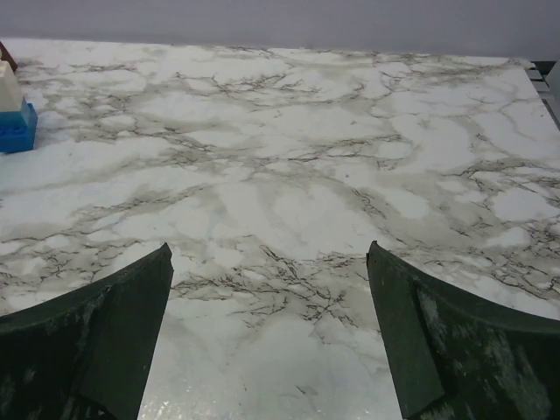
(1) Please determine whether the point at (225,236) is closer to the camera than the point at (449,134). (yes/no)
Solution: Yes
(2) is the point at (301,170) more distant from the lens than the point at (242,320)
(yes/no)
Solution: Yes
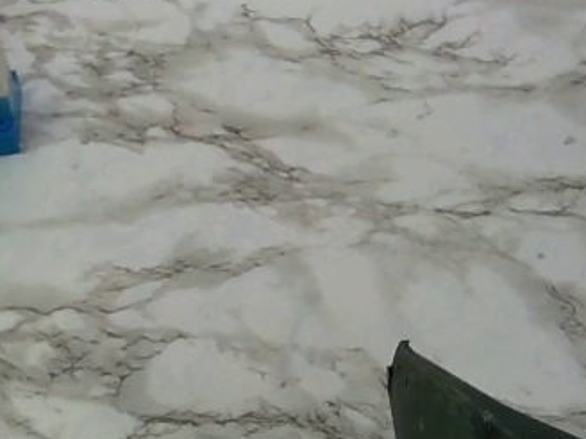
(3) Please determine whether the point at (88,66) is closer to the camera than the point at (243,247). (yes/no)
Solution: No
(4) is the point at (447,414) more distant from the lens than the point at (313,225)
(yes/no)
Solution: No
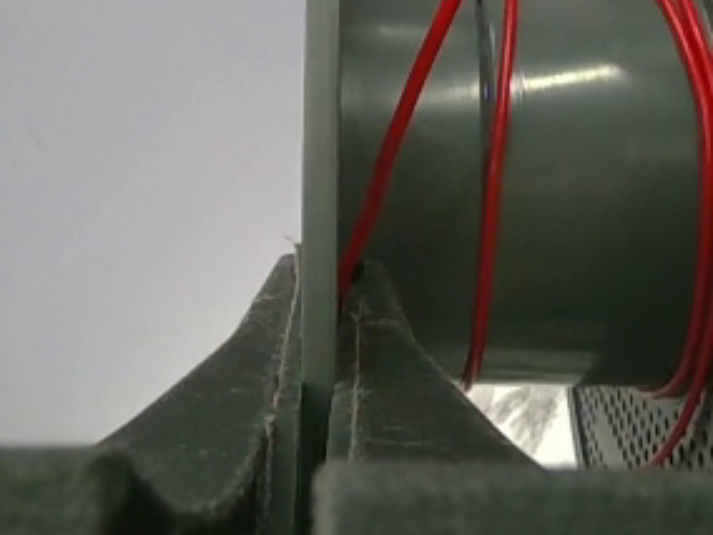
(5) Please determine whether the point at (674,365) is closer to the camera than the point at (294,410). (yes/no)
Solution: No
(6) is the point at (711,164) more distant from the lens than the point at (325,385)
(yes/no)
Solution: Yes
